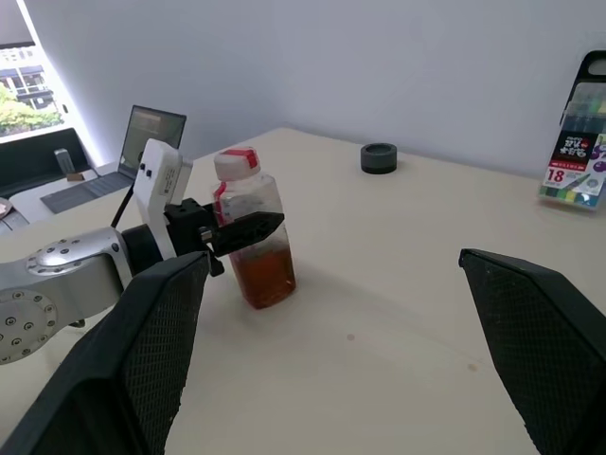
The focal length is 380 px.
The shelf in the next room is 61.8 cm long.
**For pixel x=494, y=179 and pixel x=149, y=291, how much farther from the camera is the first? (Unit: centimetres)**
50 centimeters more distance.

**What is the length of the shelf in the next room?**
The shelf in the next room is 61.8 cm long.

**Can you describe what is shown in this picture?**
A robot arm with a black gripper holds a clear bottle of reddish-brown liquid at a pale table, with a round black object and a pack of colored markers farther back, a laptop to the left, and two dark gripper fingers in the foreground.

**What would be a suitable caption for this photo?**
A robot arm grips a bottle of amber liquid over a pale tabletop.

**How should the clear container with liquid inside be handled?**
Grip it gently around its sides and keep it upright so the liquid doesn't spill.

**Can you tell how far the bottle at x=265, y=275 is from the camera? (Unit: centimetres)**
37 centimeters, roughly.

